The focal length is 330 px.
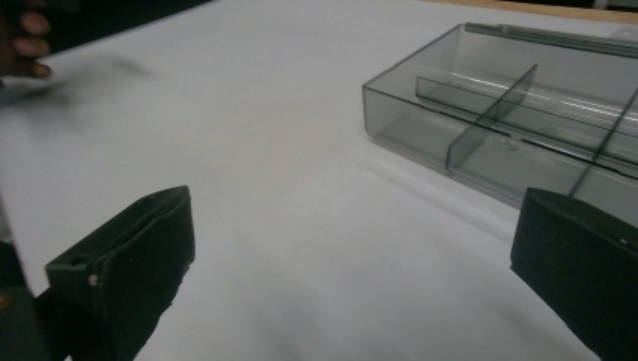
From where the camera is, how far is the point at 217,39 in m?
0.429

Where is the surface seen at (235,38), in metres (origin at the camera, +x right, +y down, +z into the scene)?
(-0.108, -0.188, 0.427)

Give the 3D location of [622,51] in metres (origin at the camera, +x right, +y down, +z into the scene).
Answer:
(0.186, -0.079, 0.199)

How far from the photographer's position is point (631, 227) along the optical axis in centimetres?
6.6

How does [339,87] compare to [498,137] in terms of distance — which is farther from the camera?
[339,87]

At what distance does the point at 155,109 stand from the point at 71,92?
13.7 centimetres

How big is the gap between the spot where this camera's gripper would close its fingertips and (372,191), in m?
0.089

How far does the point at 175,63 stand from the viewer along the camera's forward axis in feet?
1.270

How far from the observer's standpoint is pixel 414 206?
0.186 metres

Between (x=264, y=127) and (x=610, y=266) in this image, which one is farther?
(x=264, y=127)

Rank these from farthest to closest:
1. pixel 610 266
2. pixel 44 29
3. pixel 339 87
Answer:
1. pixel 44 29
2. pixel 339 87
3. pixel 610 266

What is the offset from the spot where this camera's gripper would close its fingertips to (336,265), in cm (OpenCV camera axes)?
(0.0, 3.4, 5.3)

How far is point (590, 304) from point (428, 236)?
0.104 m

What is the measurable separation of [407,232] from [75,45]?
577 millimetres

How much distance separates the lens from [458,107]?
0.235m

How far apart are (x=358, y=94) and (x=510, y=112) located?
119 millimetres

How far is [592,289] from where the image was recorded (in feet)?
0.215

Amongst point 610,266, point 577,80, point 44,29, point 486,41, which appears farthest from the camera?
point 44,29

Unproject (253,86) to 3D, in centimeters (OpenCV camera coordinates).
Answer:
(-6.3, -9.3, 32.0)

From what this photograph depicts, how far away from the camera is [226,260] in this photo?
0.176 m

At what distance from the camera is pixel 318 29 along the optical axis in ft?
1.351

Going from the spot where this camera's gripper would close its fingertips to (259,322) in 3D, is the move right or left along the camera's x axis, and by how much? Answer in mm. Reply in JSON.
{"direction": "left", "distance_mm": 36}

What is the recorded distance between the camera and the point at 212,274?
6.73 inches

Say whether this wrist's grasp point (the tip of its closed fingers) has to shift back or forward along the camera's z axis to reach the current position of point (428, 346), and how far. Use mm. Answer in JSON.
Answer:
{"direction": "forward", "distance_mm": 20}

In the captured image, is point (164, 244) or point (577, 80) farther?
point (577, 80)

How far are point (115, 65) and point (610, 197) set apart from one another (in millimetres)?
489
